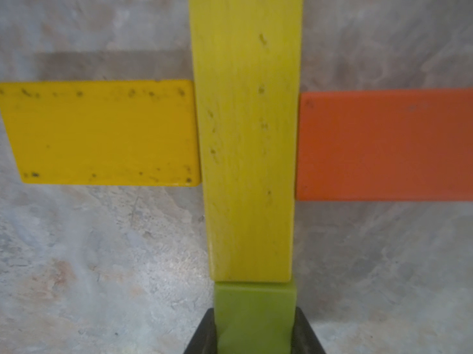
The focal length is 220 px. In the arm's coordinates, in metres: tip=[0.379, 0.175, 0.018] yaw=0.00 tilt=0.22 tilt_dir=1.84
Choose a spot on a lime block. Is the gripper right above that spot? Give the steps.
Lime block: pixel (254, 326)
Going straight down, the gripper lands at: (253, 317)
Error right in the image ~ 0.001 m
Error up in the image ~ 0.010 m, ignoring height (the point only appears below the landing spot because of the viewpoint)
Image right, in the arm's axes = (cos(yaw), sin(yaw)) = (cos(0.00), sin(0.00)) = (1.000, 0.000)
Image up, in the arm's axes = (-sin(yaw), cos(yaw)) = (0.000, 1.000)
Move = error right * image right + error up * image up = 0.001 * (1.000, 0.000) + 0.010 * (0.000, 1.000) = (0.001, 0.010) m
Target = tip + move = (0.379, 0.175) + (0.001, 0.010) = (0.380, 0.185) m
Length of the move = sqrt(0.001**2 + 0.010**2) = 0.010 m
Lined up (within 0.02 m)? 0.010 < 0.02, so yes
